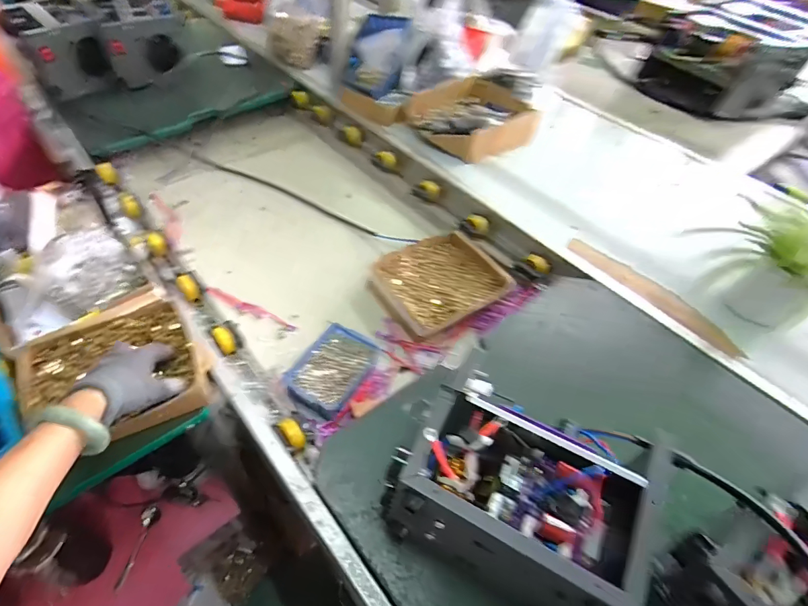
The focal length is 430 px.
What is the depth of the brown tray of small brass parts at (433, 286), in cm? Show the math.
Edge pixels: (389, 316), (490, 256)
Real size: about 22.3 cm
Apparent size = sqrt((490 - 389)^2 + (316 - 256)^2) = 117 px
Depth = focal length * real size / apparent size = 430 * 22.3 / 117 = 82.0 cm
